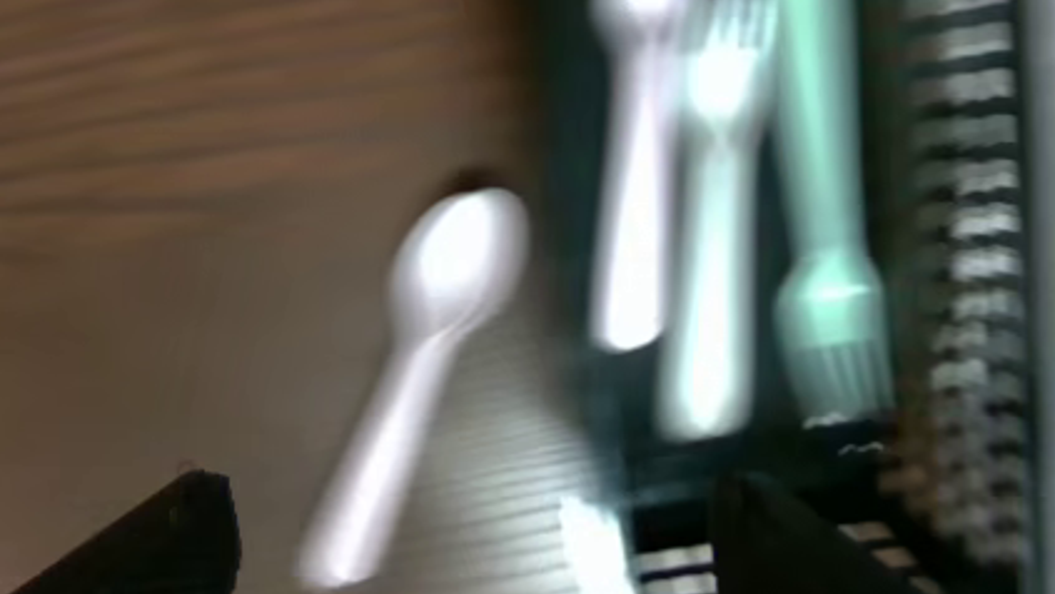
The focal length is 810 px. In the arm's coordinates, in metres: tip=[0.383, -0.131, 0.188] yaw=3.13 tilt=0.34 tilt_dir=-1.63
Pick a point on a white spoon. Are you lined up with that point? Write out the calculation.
White spoon: pixel (462, 255)
Where the gripper would land: (450, 258)
Gap right in the image ≈ 0.005 m
Gap up in the image ≈ 0.001 m
Image right, in the arm's axes = (cos(yaw), sin(yaw)) = (cos(3.13), sin(3.13)) = (-1.000, 0.012)
Image up, in the arm's axes = (-sin(yaw), cos(yaw)) = (-0.012, -1.000)
Move = gap right × image right + gap up × image up = 0.005 × (-1.000, 0.012) + 0.001 × (-0.012, -1.000) = (-0.005, -0.001) m
New position = tip + move = (0.383, -0.131) + (-0.005, -0.001) = (0.378, -0.132) m
Length of the move = √((-0.005)² + (-0.001)²) = 0.005 m
Lined up (within 0.02 m)? 0.005 < 0.02, so yes
